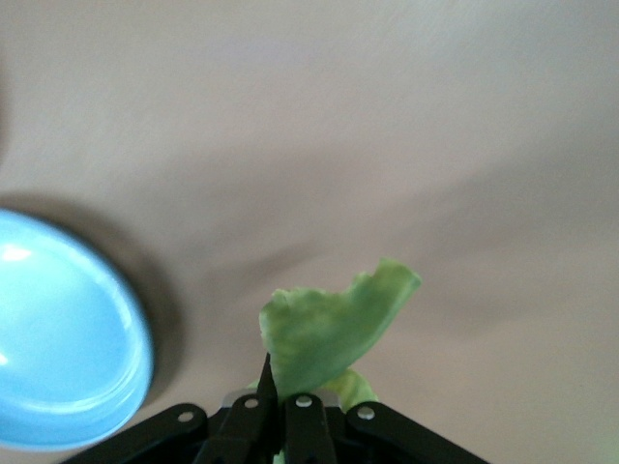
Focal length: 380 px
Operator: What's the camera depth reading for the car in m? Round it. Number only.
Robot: Not visible.
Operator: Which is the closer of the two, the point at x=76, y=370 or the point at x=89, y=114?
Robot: point at x=89, y=114
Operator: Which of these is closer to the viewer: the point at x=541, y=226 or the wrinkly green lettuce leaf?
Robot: wrinkly green lettuce leaf
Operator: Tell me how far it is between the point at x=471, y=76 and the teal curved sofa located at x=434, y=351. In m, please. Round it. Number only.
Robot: Teal curved sofa not found.
